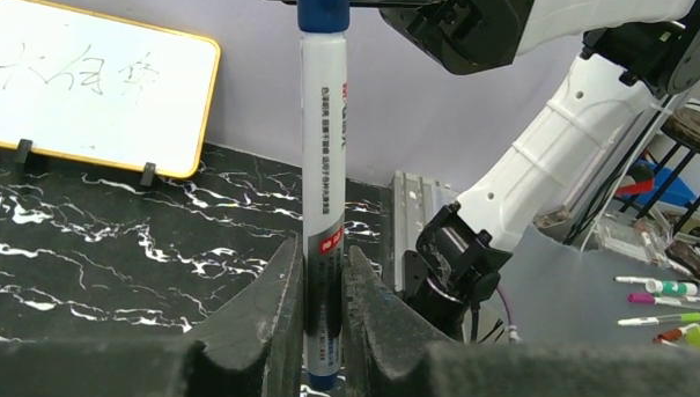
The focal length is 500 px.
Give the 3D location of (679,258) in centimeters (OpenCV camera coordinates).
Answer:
(53.9, 9.9, 83.3)

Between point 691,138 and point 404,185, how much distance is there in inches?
57.78

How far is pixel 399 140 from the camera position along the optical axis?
2.585 ft

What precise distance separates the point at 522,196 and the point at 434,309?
154 mm

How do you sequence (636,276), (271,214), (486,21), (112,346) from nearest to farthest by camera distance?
(112,346) < (486,21) < (271,214) < (636,276)

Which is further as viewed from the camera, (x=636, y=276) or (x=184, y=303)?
(x=636, y=276)

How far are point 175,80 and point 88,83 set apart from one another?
4.27 inches

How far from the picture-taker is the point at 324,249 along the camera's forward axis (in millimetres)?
125

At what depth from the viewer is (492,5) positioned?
25.8 centimetres

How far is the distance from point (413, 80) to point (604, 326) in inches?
16.71

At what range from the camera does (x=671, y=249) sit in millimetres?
841

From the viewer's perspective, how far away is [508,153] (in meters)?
0.49

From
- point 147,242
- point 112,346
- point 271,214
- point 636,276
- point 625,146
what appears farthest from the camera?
point 636,276

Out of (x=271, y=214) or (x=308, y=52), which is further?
(x=271, y=214)

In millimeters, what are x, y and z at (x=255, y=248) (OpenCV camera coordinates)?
(-115, 60, 603)

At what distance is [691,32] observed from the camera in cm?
38.5

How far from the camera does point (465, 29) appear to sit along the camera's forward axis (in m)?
0.26

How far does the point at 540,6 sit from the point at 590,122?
186mm

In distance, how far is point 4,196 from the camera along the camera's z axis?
0.55 meters

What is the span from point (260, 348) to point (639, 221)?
982mm

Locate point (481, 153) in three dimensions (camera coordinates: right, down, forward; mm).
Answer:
(207, -71, 796)

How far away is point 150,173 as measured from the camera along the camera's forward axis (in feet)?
1.99

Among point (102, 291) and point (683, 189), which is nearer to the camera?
point (102, 291)
